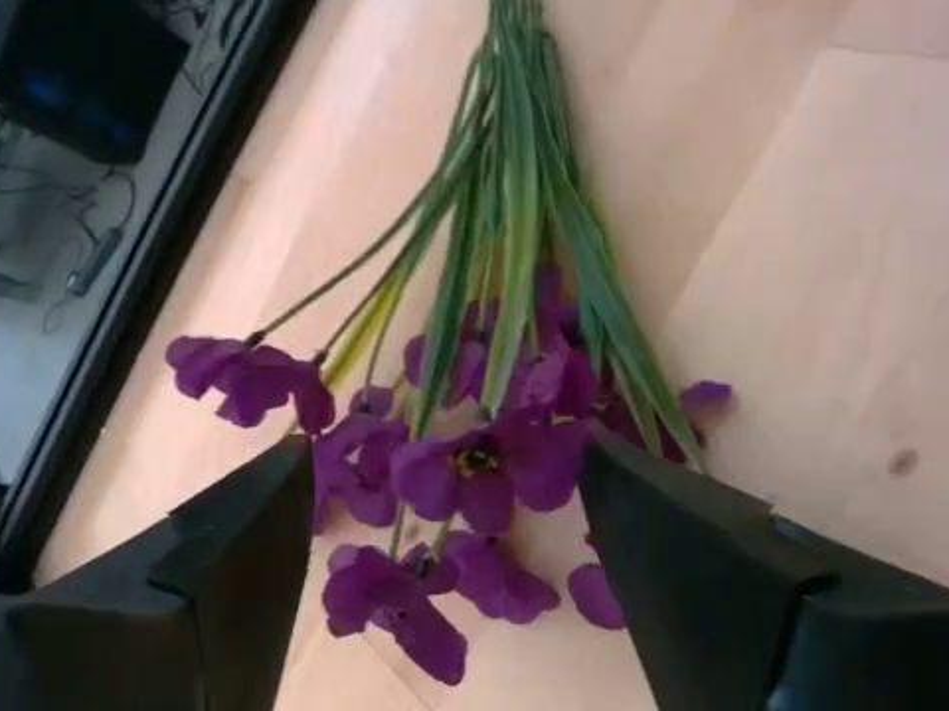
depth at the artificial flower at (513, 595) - 15.7 cm
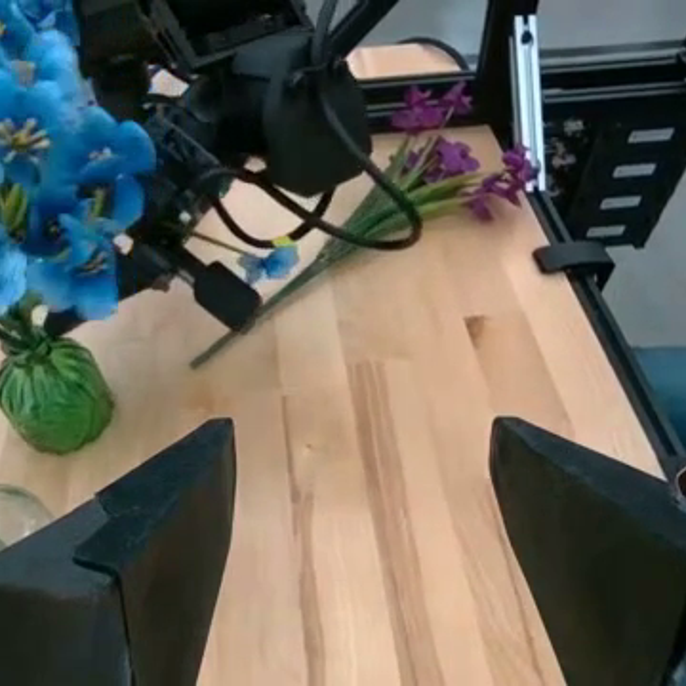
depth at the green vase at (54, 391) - 37.3 cm
